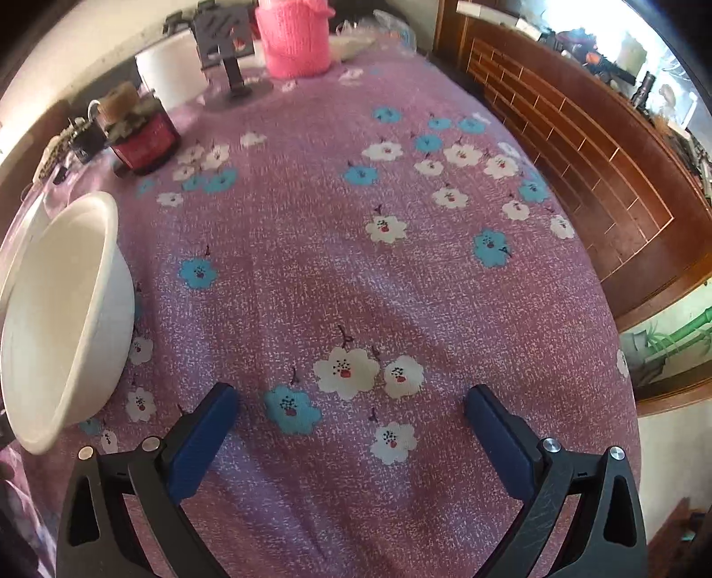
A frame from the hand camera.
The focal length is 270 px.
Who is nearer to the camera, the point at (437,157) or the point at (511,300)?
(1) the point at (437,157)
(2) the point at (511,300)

2

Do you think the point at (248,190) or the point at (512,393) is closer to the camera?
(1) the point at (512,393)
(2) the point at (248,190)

1

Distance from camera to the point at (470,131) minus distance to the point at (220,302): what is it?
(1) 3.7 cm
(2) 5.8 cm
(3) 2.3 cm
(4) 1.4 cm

1

